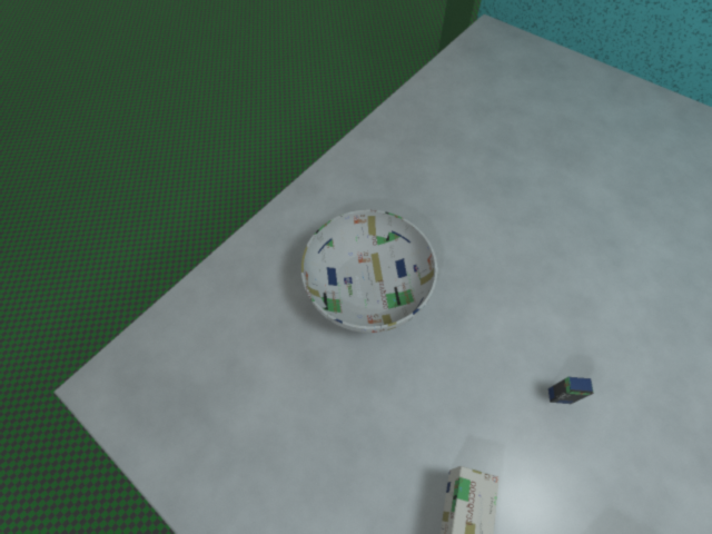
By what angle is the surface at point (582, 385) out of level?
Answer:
1°
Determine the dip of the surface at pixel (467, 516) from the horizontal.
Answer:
0°
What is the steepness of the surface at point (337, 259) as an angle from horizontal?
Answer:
30°
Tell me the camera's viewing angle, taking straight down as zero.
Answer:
29°
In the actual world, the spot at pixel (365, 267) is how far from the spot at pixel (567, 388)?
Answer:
261 mm
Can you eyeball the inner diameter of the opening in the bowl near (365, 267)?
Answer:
152 mm
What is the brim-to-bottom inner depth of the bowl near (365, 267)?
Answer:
47 mm
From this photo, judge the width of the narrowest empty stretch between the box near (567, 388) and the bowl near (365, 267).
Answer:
156 mm
